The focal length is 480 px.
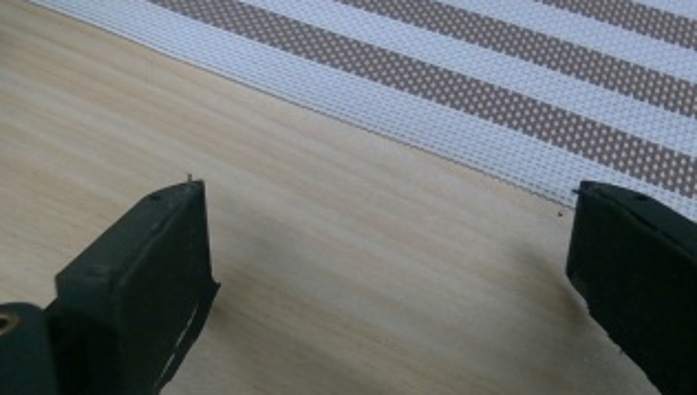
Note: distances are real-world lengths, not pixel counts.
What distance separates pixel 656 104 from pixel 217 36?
0.121 meters

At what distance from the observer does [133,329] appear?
6.3 centimetres

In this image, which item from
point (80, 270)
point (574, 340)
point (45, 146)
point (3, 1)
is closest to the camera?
point (80, 270)

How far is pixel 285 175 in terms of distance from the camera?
120 mm

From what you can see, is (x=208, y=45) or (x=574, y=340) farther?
(x=208, y=45)

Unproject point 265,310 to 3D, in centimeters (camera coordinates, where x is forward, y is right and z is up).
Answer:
(10.7, -1.8, -2.5)

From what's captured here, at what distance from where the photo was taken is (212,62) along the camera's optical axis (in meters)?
0.133

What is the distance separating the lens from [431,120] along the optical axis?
12.4cm

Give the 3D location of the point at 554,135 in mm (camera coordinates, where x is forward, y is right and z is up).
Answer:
(121, 52, 16)

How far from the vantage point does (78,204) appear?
0.118 metres

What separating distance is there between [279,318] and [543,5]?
0.375 feet

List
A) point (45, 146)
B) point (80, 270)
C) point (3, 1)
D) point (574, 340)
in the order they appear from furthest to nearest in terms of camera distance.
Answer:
point (3, 1)
point (45, 146)
point (574, 340)
point (80, 270)

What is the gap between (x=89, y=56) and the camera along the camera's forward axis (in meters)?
0.136

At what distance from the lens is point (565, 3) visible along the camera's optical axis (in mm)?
138

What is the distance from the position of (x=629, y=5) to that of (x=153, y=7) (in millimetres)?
141

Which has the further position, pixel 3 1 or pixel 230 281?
pixel 3 1

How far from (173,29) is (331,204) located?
0.073 metres

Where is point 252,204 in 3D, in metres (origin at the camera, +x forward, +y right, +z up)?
(0.117, -0.023, -0.002)

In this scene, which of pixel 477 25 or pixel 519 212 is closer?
pixel 519 212

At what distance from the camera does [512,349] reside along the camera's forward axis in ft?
0.335

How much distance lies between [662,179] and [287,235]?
0.300ft

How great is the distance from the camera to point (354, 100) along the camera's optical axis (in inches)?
4.99
